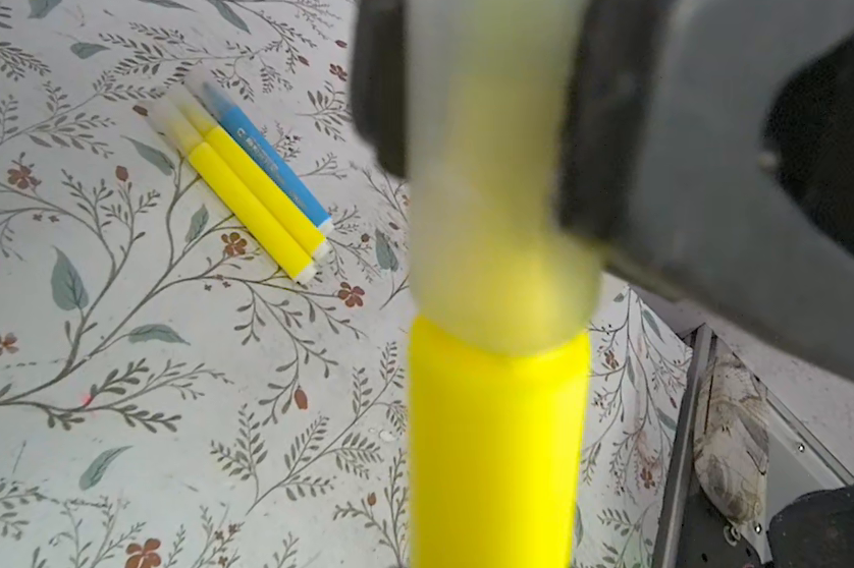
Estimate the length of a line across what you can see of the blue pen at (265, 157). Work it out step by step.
Real size: about 12.9 cm
Opposite edges: (196, 76), (326, 230)
Apparent size = sqrt((326 - 196)^2 + (230 - 76)^2) = 202 px
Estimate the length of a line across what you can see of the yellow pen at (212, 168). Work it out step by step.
Real size: about 13.4 cm
Opposite edges: (154, 105), (310, 277)
Apparent size = sqrt((310 - 154)^2 + (277 - 105)^2) = 232 px
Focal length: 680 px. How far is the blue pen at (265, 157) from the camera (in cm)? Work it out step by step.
Depth = focal length * real size / apparent size = 680 * 12.9 / 202 = 43.4 cm
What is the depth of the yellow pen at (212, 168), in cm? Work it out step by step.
Depth = focal length * real size / apparent size = 680 * 13.4 / 232 = 39.3 cm
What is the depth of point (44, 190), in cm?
33.0
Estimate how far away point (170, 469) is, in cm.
29.1
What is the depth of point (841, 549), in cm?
36.1
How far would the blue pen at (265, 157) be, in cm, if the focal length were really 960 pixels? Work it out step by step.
Depth = focal length * real size / apparent size = 960 * 12.9 / 202 = 61.3 cm
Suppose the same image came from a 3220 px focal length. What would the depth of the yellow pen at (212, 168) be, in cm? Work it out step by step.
Depth = focal length * real size / apparent size = 3220 * 13.4 / 232 = 186.0 cm
